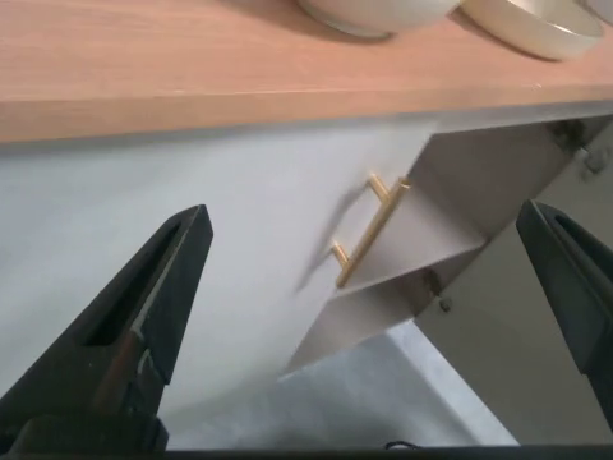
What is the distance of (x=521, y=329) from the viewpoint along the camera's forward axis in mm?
716

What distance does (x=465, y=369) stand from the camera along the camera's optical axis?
33.37 inches

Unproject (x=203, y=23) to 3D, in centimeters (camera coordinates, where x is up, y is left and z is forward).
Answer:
(8.1, 4.0, 16.8)

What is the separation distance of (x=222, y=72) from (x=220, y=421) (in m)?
0.78

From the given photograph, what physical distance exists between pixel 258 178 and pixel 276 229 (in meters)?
0.06

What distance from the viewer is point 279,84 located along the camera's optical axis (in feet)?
0.52

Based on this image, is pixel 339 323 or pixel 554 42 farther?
pixel 339 323

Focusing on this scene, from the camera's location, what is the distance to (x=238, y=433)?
788 millimetres

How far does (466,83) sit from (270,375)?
54.9cm

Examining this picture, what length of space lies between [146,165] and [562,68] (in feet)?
0.97

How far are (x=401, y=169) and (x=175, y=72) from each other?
0.21 m

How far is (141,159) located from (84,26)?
0.162ft

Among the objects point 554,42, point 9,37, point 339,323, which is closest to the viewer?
point 9,37

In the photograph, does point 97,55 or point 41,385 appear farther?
point 97,55

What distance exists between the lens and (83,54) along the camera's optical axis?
0.438ft

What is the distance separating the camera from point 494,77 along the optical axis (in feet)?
0.78

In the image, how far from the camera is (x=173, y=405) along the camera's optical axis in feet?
1.68

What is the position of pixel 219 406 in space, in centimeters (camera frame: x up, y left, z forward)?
(-27.4, 13.5, 65.4)

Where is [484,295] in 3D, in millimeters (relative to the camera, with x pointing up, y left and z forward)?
(-122, -330, 754)

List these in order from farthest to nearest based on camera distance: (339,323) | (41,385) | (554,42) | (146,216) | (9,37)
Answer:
(339,323)
(554,42)
(146,216)
(9,37)
(41,385)

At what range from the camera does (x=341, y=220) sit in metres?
0.33

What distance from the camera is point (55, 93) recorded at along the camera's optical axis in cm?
11.9

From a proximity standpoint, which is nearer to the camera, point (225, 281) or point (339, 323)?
point (225, 281)
